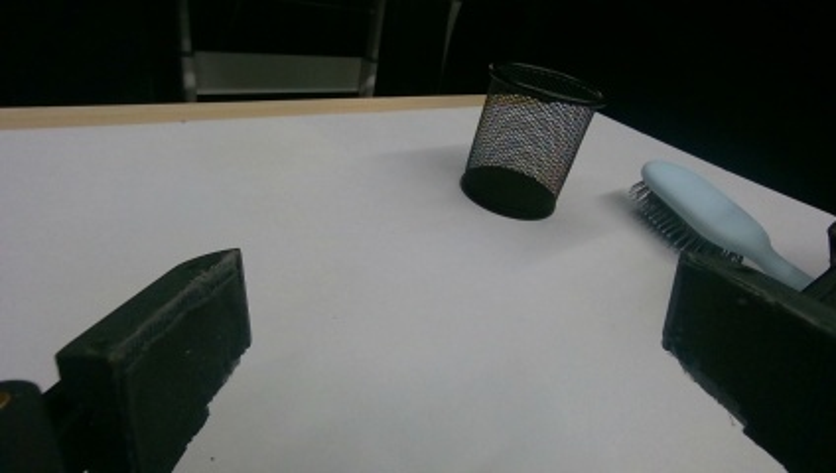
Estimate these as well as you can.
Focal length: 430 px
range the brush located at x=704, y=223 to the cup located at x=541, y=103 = 16.5 cm
